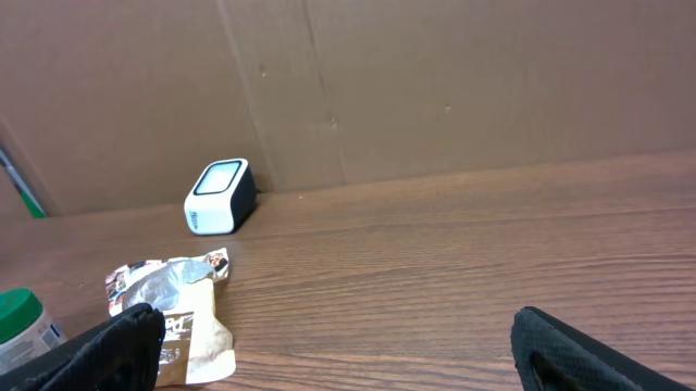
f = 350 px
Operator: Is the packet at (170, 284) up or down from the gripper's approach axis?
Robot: It's down in the gripper's frame.
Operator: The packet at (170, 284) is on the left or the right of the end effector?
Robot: For the packet at (170, 284), it's left.
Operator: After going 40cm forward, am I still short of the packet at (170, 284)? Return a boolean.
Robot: False
